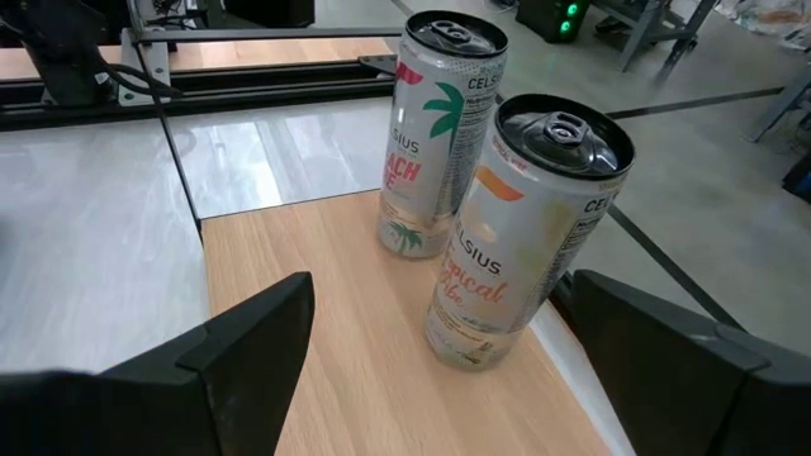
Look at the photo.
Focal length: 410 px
Width-wise, the can at <555, 160> comes in at five centimetres.
The distance between the lens and the can at <555, 160> is fifteen centimetres.
